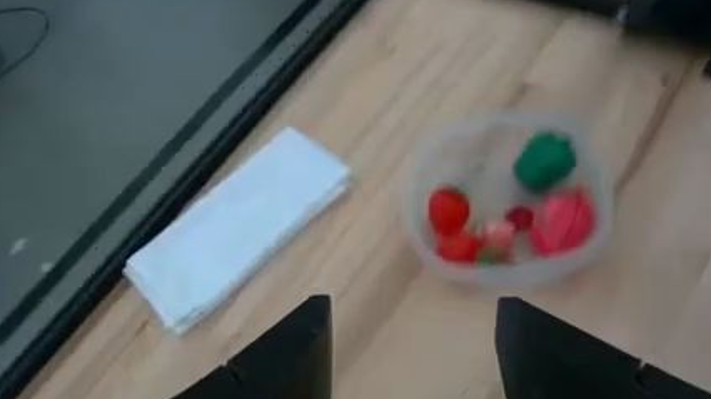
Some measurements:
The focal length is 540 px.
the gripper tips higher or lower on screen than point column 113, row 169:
Lower.
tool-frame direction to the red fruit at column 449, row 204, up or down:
Down.
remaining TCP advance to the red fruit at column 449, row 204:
363 mm.
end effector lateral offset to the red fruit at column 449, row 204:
Right by 63 mm.
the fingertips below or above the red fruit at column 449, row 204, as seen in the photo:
Below.
